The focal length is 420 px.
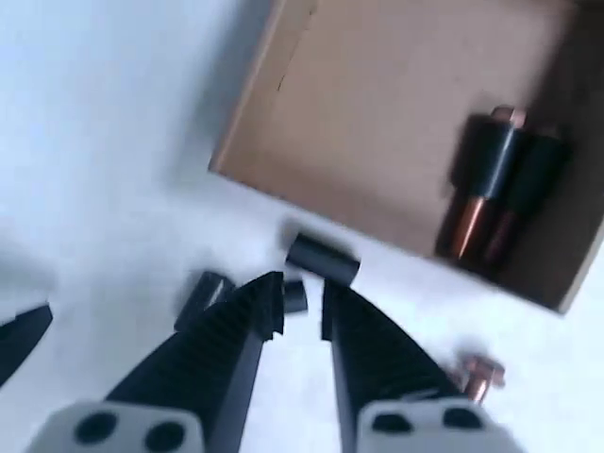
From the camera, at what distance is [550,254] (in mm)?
172

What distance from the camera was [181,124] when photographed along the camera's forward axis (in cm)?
21.4

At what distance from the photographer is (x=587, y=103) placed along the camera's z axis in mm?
197

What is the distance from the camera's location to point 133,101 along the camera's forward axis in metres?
0.215

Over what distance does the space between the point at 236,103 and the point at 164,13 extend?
0.084m

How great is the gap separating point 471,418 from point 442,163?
0.492 ft

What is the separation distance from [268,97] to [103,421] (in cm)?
15.8

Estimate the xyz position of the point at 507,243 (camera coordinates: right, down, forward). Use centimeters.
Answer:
(9.1, 0.8, 19.9)

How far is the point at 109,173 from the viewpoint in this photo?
0.216 metres

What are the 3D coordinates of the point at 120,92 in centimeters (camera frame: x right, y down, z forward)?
(-9.5, -6.7, 21.5)

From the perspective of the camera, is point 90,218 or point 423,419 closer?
point 423,419

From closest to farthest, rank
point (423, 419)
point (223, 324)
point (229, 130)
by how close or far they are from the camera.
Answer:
point (423, 419) → point (223, 324) → point (229, 130)

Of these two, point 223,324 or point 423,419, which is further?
point 223,324

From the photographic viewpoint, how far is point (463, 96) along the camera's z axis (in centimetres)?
20.6

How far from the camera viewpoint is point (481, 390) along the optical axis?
0.676ft

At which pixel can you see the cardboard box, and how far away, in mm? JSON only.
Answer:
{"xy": [378, 124], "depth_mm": 208}

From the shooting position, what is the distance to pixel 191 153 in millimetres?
215

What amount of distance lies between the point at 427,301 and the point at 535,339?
0.186 feet
